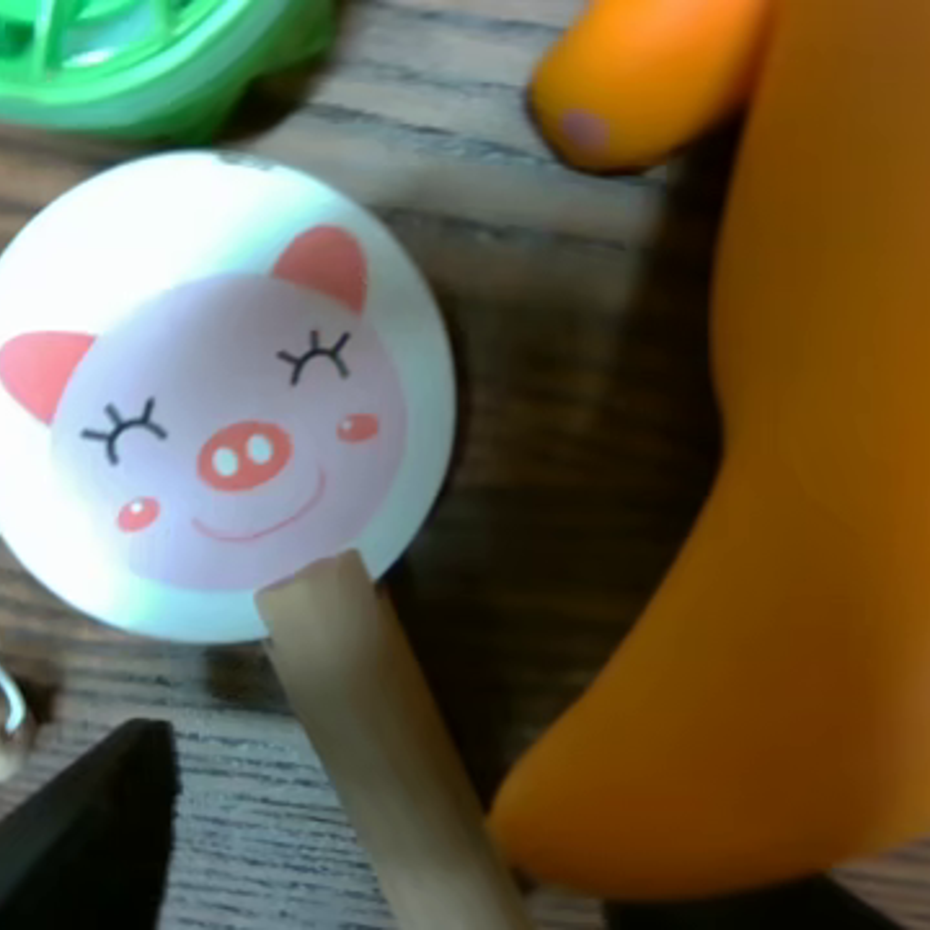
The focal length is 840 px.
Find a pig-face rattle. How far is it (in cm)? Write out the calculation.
Pixel: (207, 399)
Endpoints: (88, 182), (299, 570)
Span in pixels = sqrt((299 - 88)^2 + (570 - 182)^2) = 442 px
True span ≈ 4.3 cm
Depth = focal length * true span / span in pixels = 840 * 4.3 / 442 = 8.2 cm
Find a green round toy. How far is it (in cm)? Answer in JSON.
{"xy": [127, 68], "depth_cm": 7.1}
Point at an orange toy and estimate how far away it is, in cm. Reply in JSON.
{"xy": [913, 644], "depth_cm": 5.1}
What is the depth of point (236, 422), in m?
0.082
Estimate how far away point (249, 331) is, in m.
0.080
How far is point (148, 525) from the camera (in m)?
0.083
